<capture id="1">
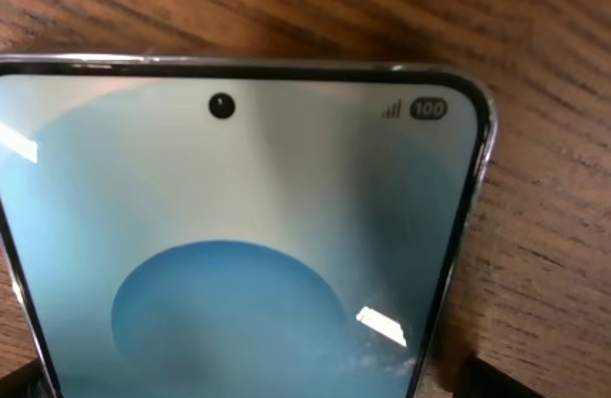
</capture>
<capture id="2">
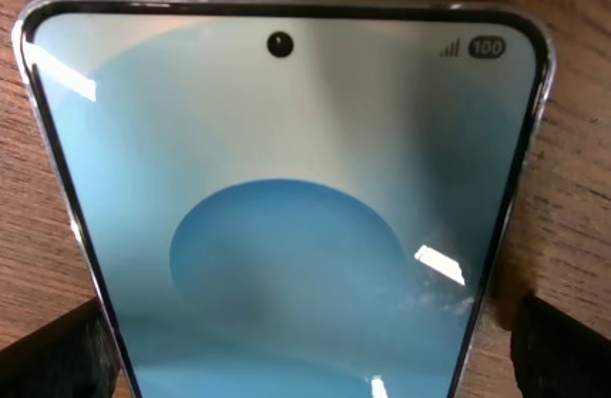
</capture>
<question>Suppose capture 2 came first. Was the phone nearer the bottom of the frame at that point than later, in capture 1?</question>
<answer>no</answer>
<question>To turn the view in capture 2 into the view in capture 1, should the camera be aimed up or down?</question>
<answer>up</answer>
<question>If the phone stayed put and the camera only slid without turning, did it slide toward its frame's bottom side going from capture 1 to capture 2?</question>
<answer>yes</answer>
